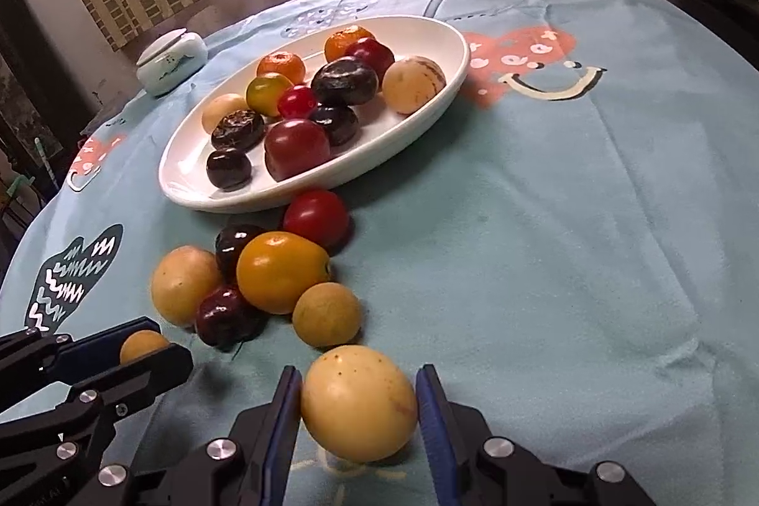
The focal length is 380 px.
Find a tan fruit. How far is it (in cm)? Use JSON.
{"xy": [327, 318], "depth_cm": 15.1}
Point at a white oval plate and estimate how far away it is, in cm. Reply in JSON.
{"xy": [403, 40], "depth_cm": 28.6}
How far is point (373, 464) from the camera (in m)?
0.127
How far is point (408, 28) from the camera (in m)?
0.280
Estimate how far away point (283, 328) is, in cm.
17.7
